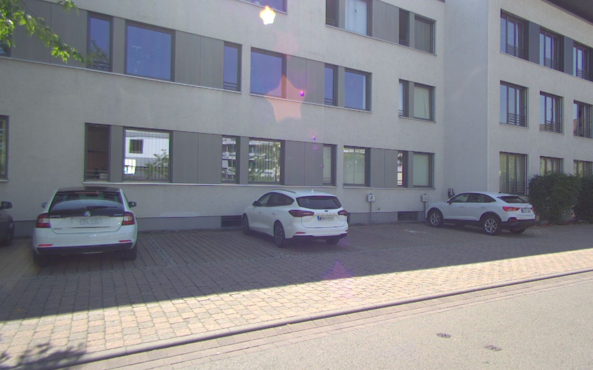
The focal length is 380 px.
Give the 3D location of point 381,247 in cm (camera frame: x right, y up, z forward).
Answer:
(218, -153, 940)

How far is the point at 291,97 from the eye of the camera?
14914 mm

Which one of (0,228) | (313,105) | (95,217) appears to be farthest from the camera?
(313,105)

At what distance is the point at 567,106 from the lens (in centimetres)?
1981

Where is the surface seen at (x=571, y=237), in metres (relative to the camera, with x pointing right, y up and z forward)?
(9.37, -1.72, 12.11)

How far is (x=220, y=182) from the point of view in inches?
537

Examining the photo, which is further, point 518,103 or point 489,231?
point 518,103

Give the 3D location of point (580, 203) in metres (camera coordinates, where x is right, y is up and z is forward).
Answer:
(15.00, -0.95, 18.67)

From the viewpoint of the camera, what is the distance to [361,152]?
17035mm

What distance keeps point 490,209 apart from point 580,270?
6.32m

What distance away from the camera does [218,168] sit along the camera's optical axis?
13.6 meters

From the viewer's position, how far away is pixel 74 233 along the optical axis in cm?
707

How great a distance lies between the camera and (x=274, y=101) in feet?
47.9

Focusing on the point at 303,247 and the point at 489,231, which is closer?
the point at 303,247

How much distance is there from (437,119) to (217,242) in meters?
13.6

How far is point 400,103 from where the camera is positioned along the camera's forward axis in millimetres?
17964

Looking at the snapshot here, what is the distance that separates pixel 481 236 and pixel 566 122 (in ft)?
42.3

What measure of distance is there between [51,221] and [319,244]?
5.72 metres

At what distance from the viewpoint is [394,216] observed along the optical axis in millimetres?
17435

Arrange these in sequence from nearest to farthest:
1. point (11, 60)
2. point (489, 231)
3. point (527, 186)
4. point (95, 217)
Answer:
1. point (95, 217)
2. point (11, 60)
3. point (489, 231)
4. point (527, 186)

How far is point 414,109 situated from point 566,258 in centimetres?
1345

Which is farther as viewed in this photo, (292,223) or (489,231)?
(489,231)

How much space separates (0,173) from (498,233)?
15.6 m
